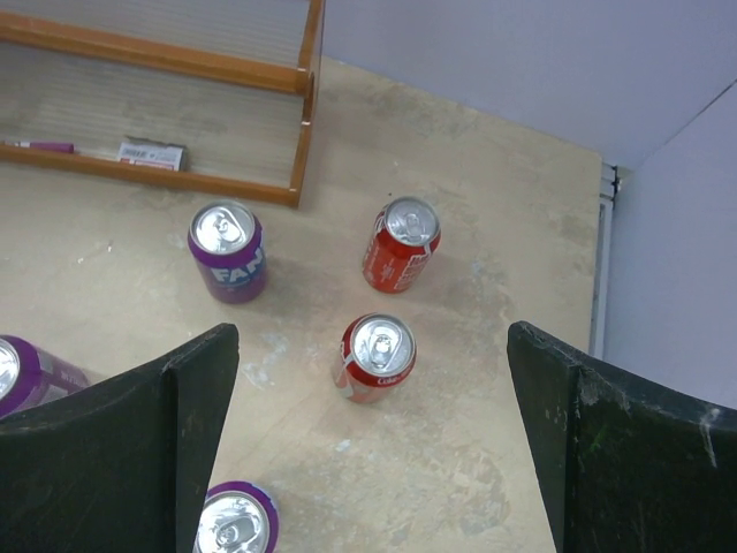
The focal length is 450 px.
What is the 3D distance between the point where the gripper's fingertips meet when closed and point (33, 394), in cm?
31.7

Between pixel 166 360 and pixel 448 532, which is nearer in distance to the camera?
pixel 166 360

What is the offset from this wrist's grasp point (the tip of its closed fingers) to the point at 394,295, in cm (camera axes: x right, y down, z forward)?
(2.2, -0.1, 36.9)

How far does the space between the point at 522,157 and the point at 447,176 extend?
12.4cm

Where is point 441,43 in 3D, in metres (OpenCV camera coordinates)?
(0.086, -0.313, 0.588)

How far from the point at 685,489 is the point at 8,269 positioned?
57.7 cm

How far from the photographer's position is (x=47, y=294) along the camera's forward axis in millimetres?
453

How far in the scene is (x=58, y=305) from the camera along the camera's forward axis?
451mm

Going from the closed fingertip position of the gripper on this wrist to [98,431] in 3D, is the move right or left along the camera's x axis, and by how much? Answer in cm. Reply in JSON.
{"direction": "left", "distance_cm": 4.5}

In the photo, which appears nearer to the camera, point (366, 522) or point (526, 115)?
point (366, 522)

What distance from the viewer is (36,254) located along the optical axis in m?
0.467

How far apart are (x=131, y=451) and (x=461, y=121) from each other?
0.638 meters

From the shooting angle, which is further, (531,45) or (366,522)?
(531,45)

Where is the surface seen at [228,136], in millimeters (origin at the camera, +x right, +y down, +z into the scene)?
(-185, -183, 563)

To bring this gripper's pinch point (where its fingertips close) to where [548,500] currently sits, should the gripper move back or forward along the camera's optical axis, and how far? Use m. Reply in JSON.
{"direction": "back", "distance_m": 0.034}

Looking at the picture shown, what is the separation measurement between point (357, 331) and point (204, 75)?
275mm

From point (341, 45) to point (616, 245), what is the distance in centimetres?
48.0

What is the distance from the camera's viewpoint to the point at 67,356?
434mm

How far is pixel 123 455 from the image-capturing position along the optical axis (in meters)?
0.082

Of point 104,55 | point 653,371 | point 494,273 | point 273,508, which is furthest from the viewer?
point 494,273

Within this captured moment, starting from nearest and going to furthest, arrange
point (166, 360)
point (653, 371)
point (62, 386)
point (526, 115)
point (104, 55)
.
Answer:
point (166, 360), point (62, 386), point (104, 55), point (653, 371), point (526, 115)

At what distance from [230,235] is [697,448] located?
1.222 feet

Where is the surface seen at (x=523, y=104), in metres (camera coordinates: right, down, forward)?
(0.208, -0.252, 0.635)

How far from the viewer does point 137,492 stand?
3.41 inches

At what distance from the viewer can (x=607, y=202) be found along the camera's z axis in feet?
2.160

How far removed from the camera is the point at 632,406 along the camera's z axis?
7.9cm

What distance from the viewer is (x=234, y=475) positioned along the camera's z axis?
0.419m
